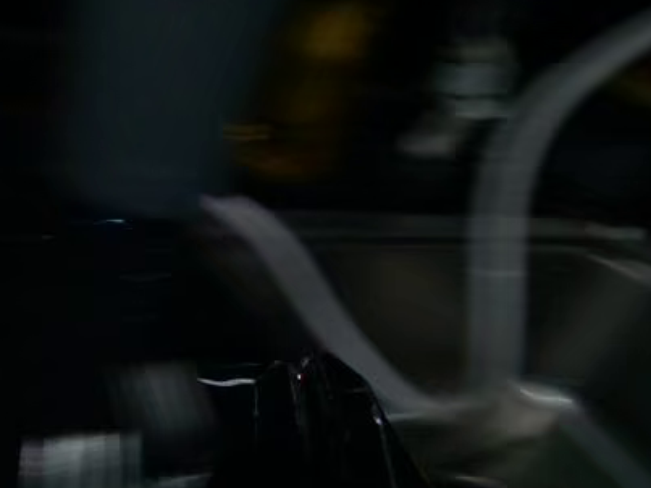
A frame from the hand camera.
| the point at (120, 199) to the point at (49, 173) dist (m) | 0.046 |
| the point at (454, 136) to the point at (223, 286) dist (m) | 0.285 |
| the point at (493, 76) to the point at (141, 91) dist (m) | 0.304 |
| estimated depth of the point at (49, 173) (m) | 0.375 |
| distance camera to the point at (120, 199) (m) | 0.374 |
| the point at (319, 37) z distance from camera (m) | 0.454 |
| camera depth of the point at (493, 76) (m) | 0.542 |
